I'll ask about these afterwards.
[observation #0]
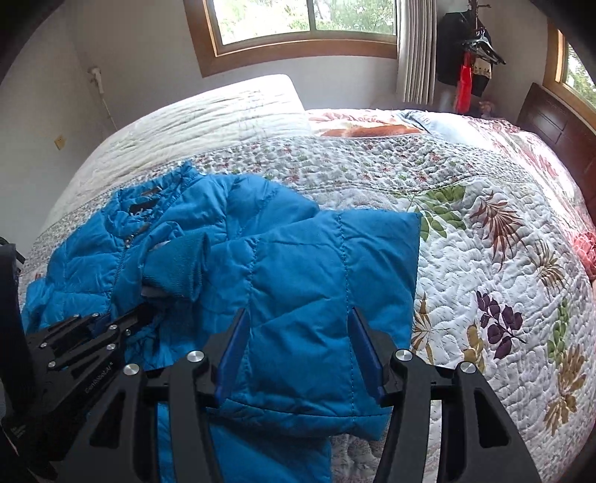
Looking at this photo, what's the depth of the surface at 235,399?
4.6 inches

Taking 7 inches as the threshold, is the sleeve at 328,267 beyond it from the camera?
no

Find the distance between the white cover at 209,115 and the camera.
20.4 inches

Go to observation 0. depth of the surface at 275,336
4.9 inches

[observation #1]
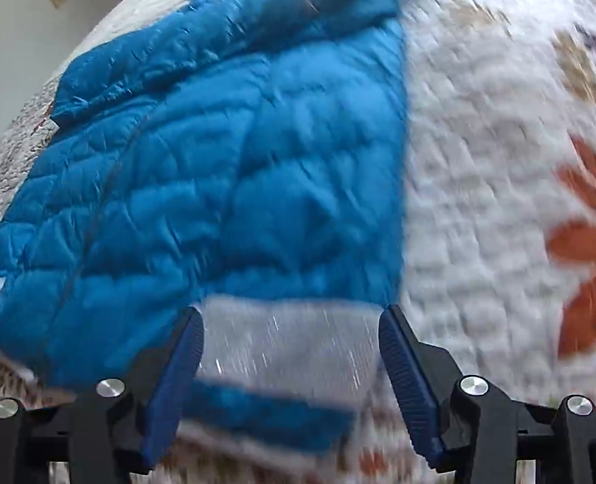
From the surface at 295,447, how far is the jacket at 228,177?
6.1 inches

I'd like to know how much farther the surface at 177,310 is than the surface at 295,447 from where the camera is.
2.2 inches

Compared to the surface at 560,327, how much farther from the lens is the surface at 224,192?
3.2 inches

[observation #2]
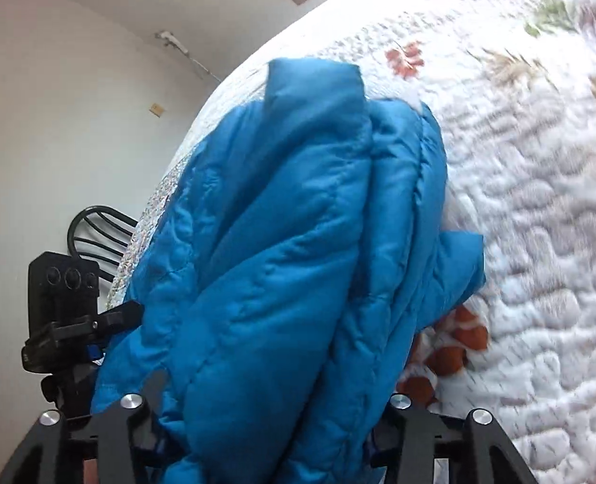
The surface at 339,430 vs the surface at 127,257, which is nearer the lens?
the surface at 339,430

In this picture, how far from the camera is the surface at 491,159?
6.3 inches

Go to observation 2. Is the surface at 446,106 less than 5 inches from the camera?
no

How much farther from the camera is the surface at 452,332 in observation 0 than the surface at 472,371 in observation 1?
0.9 inches

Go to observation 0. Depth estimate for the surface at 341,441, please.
4.9 inches

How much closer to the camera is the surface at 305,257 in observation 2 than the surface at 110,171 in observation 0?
14.9 inches

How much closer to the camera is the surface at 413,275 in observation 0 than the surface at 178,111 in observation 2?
62.6 inches

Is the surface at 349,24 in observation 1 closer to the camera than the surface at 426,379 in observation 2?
no

